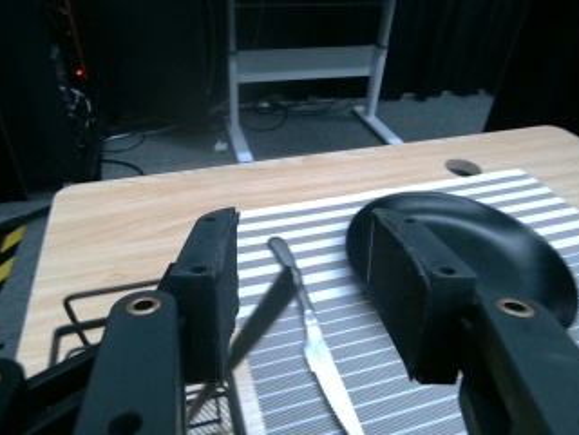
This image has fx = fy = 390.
Question: Locate a slim dark utensil and estimate the distance from the camera (cm).
Answer: (263, 307), 15.0 cm

